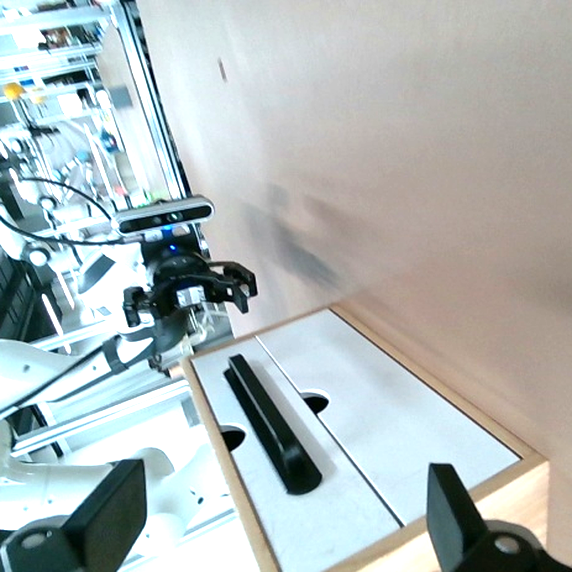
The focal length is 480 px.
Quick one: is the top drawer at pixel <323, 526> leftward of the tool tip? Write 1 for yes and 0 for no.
0
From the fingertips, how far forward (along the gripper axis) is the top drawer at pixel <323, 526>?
~13.2 centimetres.
